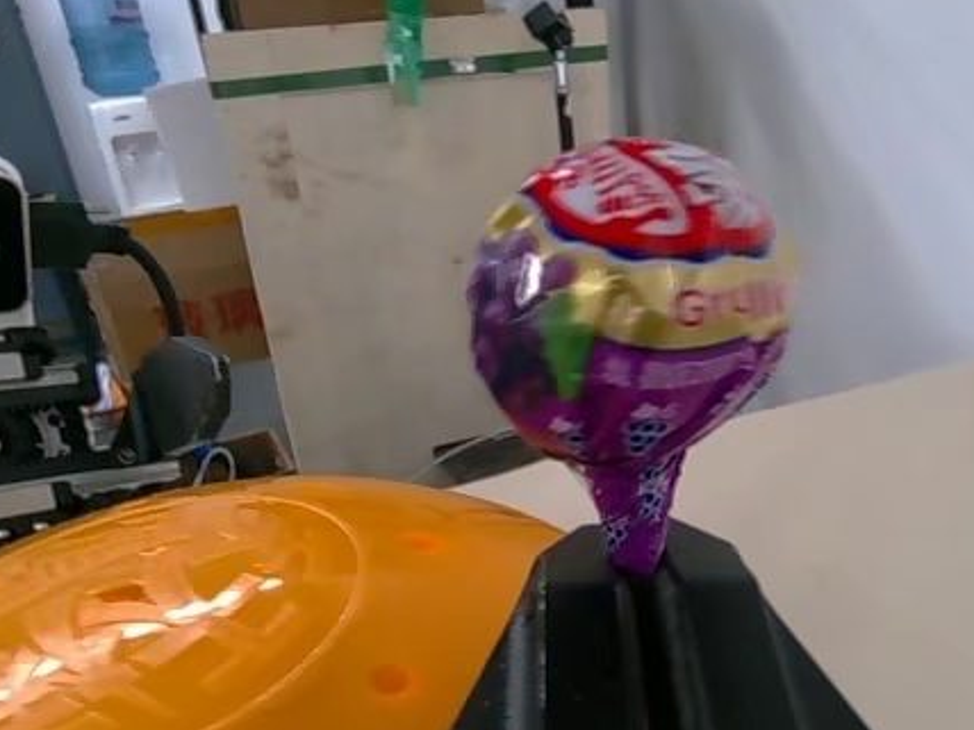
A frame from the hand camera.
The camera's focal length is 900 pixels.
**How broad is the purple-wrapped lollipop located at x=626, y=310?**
approx. 2.9 cm

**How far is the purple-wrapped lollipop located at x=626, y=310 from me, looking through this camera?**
approx. 7.4 cm

